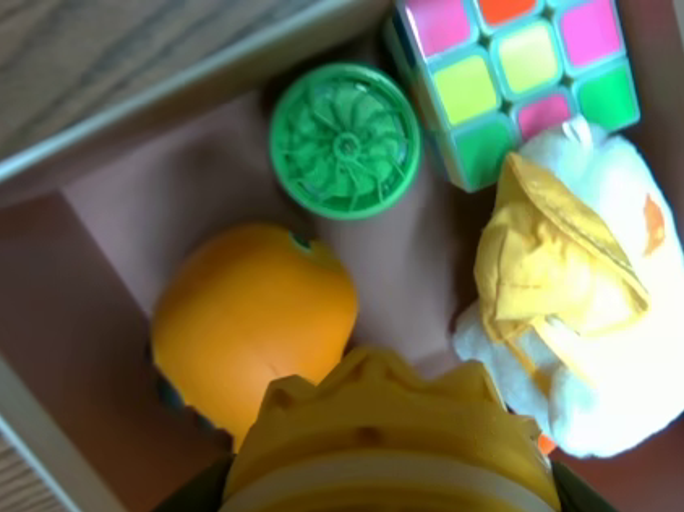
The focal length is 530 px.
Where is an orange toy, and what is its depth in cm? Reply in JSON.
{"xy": [256, 305], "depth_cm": 15.8}
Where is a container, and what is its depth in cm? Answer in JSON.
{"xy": [26, 261], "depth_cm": 15.6}
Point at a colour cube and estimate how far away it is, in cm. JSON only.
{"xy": [509, 64], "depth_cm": 14.2}
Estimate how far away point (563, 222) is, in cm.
11.4
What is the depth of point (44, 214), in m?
0.176
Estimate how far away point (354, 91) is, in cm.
16.9
